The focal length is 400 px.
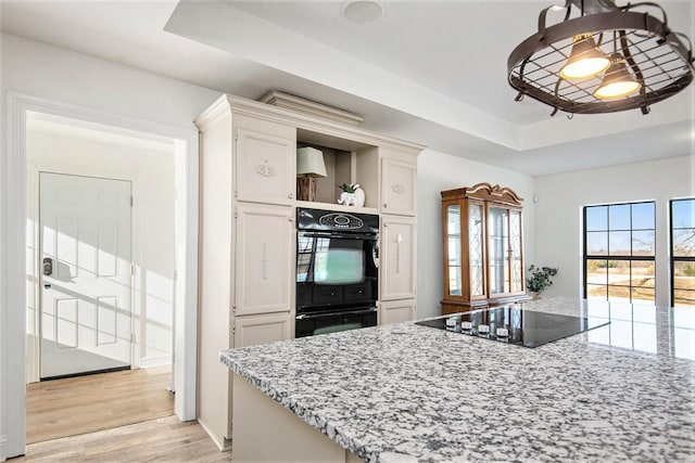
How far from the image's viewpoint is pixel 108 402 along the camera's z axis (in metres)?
3.07

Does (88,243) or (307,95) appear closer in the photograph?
(307,95)

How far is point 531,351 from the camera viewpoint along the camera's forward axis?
51.3 inches

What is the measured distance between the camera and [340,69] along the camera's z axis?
286 cm

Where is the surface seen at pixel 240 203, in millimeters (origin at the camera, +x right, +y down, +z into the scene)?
(-659, -174, 2443)

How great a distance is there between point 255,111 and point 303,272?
3.62 ft

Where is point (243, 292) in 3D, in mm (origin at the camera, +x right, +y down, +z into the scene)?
(-640, 376, 2449)

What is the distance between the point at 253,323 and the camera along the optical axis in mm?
2480

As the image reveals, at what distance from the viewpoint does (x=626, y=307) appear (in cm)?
243

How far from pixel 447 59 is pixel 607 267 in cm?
398

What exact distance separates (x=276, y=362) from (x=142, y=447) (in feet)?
6.01

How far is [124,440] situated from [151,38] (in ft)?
7.93

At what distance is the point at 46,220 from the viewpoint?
146 inches

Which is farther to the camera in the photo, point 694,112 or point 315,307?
point 694,112

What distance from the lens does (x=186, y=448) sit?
240 centimetres

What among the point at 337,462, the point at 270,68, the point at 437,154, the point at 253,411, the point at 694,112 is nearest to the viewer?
the point at 337,462

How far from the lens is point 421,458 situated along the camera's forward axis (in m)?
0.63

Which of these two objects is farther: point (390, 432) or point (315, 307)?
point (315, 307)

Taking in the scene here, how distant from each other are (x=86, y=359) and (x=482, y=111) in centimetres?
458

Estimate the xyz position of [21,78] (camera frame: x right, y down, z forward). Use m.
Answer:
(-1.84, -0.86, 2.24)

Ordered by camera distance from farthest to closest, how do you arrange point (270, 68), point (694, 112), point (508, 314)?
point (694, 112) → point (270, 68) → point (508, 314)

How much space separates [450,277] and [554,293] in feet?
7.77

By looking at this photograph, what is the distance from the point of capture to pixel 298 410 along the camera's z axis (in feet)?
2.82
